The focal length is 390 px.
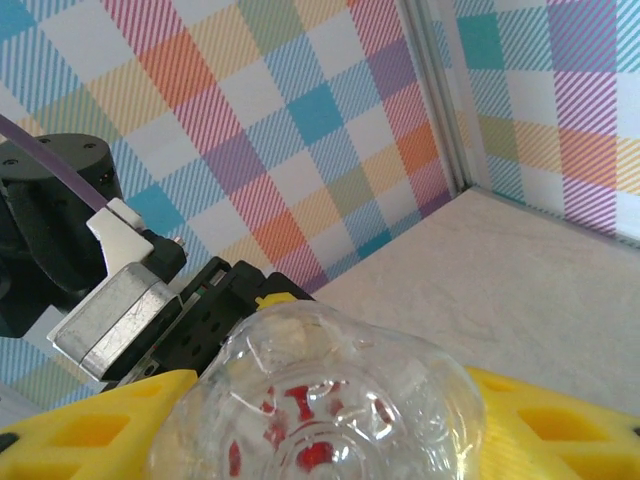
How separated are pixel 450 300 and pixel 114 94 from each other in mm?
618

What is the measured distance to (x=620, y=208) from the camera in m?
0.577

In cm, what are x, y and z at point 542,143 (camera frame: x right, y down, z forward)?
(37.3, -16.1, 64.0)

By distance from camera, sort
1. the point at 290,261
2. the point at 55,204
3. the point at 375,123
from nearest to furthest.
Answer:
the point at 55,204 → the point at 375,123 → the point at 290,261

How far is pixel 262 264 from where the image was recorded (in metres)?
0.805

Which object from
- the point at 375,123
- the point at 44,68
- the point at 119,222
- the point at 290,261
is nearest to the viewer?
the point at 119,222

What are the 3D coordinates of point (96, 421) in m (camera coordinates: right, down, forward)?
(-0.040, 0.033, 0.071)

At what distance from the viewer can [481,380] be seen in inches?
3.25

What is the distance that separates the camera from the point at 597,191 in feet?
1.955

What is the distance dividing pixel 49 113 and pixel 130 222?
52.9 centimetres

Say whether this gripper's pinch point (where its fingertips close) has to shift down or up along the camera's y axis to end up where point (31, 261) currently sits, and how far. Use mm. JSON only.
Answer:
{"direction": "up", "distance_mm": 23}

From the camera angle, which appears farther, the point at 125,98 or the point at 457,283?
the point at 457,283

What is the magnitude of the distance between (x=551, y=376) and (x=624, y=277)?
19.0cm

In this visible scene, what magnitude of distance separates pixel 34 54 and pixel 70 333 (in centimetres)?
57.7

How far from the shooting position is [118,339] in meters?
0.148

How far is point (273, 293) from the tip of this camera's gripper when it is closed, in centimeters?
13.2

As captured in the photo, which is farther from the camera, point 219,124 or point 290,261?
point 290,261

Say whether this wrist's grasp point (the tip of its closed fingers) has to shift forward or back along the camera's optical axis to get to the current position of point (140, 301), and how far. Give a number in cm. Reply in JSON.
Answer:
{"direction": "forward", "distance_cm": 5.9}

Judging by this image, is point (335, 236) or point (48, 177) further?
point (335, 236)

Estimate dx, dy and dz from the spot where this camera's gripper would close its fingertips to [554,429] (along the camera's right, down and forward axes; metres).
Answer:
(0.042, -0.001, -0.022)

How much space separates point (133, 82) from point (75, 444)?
64.3 centimetres

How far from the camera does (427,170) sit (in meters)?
0.870

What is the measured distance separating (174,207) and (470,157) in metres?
0.609

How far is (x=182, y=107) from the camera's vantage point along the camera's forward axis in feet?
2.082

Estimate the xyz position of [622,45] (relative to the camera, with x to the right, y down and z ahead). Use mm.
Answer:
(357, -227, 453)

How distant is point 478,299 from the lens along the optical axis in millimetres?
618

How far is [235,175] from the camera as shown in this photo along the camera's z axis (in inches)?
27.98
